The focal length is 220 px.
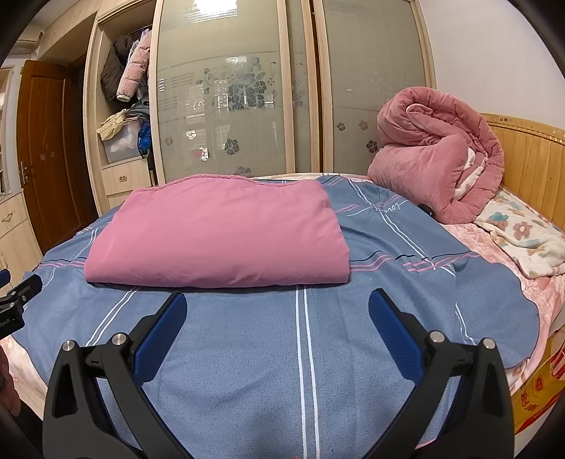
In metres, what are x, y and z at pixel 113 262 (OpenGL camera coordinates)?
(-0.321, -0.061, -0.328)

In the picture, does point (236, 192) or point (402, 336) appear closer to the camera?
point (402, 336)

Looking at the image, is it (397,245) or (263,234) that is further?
(397,245)

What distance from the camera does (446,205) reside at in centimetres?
55.2

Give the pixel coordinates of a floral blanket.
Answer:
(523, 237)

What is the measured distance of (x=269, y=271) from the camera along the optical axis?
343mm

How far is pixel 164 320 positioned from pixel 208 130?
1.20 metres

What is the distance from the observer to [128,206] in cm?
47.5

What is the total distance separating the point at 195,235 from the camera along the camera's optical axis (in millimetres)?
360

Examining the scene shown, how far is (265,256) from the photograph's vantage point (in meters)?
0.35

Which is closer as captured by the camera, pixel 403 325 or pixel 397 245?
pixel 403 325

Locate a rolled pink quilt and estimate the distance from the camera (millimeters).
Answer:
[438,152], 595 millimeters

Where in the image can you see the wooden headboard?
[530, 155]

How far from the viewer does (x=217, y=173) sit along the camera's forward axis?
3.872ft

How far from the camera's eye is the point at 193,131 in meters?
1.06

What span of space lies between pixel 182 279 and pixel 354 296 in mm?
286

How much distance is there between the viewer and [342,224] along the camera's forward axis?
1.804 ft

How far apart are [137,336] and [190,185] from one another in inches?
19.36

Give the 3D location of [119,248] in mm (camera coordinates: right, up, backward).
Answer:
(-319, -35, -347)

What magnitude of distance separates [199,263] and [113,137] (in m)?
1.40
